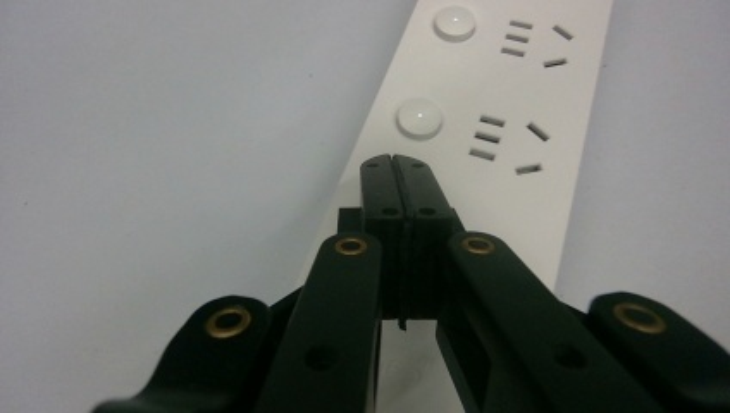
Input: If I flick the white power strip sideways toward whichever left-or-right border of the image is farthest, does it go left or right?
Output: left
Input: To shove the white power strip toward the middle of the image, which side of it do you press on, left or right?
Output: right
